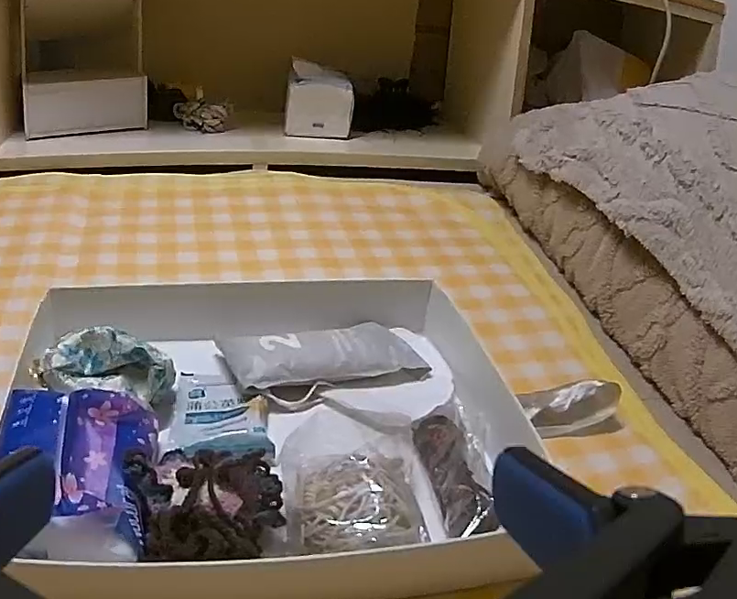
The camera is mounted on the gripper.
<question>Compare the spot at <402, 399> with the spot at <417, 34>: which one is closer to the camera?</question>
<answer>It looks like the spot at <402, 399> is nearer.</answer>
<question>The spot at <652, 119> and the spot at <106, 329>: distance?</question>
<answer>0.534 m or so.</answer>
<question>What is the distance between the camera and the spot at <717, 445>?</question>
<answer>Estimated at 0.485 m.</answer>
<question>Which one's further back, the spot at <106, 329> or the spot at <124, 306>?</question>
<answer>The spot at <124, 306> is further.</answer>
